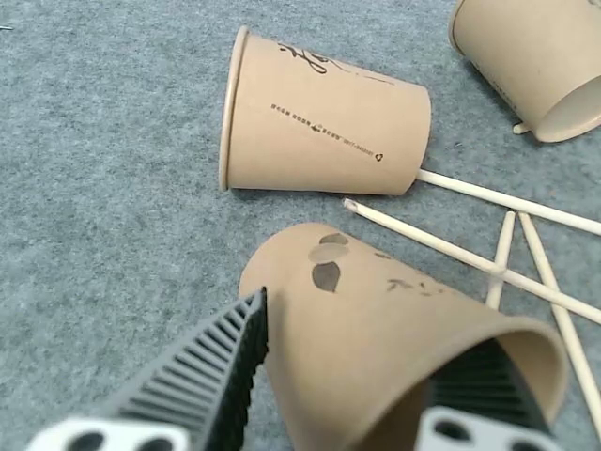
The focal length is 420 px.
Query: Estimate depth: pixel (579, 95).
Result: ~231 millimeters
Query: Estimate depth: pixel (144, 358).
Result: ~179 millimeters
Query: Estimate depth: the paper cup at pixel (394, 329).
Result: ~99 millimeters
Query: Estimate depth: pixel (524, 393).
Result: ~82 millimeters
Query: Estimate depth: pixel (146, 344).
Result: ~182 millimeters
